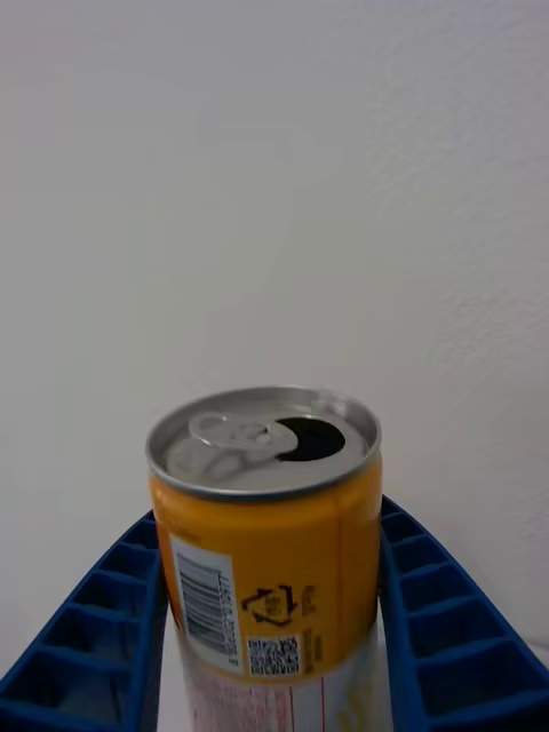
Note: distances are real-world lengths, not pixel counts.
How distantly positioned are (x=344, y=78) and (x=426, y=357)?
0.110 metres

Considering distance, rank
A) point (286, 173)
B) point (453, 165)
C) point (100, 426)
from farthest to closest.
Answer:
point (100, 426) > point (286, 173) > point (453, 165)

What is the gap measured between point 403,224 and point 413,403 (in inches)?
2.73

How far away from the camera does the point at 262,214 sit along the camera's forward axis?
0.625 ft

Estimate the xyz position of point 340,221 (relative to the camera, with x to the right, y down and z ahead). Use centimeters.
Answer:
(2.7, -5.8, 17.8)

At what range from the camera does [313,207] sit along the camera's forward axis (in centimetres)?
18.1

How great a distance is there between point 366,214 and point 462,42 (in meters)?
0.062

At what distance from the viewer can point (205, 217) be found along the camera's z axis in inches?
8.02

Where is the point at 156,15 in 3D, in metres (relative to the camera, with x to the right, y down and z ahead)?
(-0.051, -0.154, 0.194)

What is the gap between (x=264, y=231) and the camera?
19.2 cm

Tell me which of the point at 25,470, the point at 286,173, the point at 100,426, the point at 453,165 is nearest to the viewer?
the point at 453,165

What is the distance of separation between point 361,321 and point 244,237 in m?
0.064

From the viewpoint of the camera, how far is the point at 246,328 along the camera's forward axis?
20.5 centimetres

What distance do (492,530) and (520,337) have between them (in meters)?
0.077

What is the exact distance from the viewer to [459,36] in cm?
14.9

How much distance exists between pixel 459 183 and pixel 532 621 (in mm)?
173

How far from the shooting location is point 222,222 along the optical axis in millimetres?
200

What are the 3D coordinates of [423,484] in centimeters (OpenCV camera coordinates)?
(6.2, 4.8, 18.4)

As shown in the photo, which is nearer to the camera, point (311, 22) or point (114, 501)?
point (311, 22)

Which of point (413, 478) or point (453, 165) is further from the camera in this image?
point (413, 478)

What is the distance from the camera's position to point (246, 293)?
0.202 meters

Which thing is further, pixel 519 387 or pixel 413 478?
pixel 413 478

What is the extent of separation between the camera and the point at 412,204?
6.52 inches
